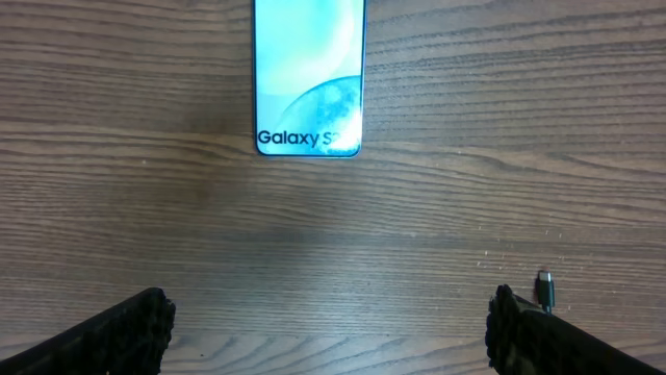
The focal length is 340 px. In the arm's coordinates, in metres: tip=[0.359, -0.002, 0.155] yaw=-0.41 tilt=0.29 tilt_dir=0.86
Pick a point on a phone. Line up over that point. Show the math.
Phone: at (308, 30)
Going straight down, the gripper lands at: (313, 194)
Gap right in the image ≈ -0.003 m
Gap up in the image ≈ 0.112 m
Image right, in the arm's axes = (cos(yaw), sin(yaw)) = (cos(-0.41), sin(-0.41)) = (0.917, -0.399)
Image up, in the arm's axes = (-sin(yaw), cos(yaw)) = (0.399, 0.917)
Move = gap right × image right + gap up × image up = -0.003 × (0.917, -0.399) + 0.112 × (0.399, 0.917) = (0.042, 0.104) m
Target = tip + move = (0.359, -0.002) + (0.042, 0.104) = (0.401, 0.102) m
Length of the move = √(0.042² + 0.104²) = 0.112 m
Already lined up (within 0.02 m)? 0.112 ≥ 0.02, so no
